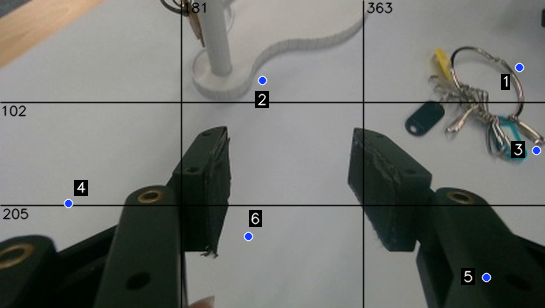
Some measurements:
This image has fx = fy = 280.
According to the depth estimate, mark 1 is 30 cm from the camera.
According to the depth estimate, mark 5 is 5 cm from the camera.
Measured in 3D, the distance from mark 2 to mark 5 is 25 cm.
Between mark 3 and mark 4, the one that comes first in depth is mark 4.
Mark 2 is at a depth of 28 cm.
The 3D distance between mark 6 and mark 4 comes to 15 cm.
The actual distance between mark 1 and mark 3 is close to 10 cm.
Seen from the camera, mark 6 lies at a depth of 22 cm.
